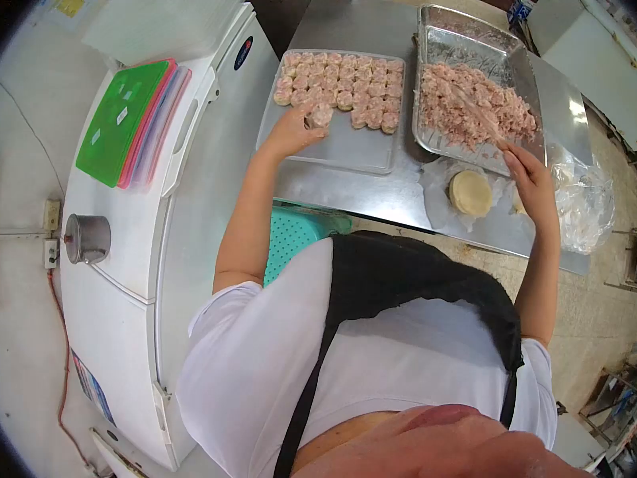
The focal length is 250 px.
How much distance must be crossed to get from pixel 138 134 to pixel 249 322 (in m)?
0.46

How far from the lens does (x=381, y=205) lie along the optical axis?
0.50 meters

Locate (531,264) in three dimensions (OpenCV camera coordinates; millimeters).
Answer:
(324, 37, 267)

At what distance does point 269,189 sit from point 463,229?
402 mm

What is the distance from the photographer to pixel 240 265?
356 mm

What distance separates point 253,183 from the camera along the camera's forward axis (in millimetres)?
356

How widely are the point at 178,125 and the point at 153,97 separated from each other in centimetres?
9.2

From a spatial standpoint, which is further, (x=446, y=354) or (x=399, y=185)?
(x=399, y=185)

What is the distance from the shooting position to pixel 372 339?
0.604ft

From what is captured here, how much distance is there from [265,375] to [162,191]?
1.485ft

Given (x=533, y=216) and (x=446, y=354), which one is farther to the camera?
(x=533, y=216)

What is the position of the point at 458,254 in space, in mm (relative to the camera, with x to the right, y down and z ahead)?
(804, 86, 1241)

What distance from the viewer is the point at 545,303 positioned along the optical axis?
23.1 centimetres

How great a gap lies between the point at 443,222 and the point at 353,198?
0.20m

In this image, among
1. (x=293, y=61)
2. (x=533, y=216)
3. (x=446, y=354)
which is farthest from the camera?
(x=293, y=61)

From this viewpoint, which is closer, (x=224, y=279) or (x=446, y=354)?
(x=446, y=354)

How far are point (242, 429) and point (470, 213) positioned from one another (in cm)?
50.8

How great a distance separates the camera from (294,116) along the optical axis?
0.35m

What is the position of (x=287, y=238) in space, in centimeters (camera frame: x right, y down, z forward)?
(-10.0, -0.3, 78.3)

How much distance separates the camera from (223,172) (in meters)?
0.64

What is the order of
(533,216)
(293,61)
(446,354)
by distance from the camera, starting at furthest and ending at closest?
(293,61) → (533,216) → (446,354)

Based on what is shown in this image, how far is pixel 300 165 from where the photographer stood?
1.698ft

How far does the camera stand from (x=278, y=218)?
0.79m
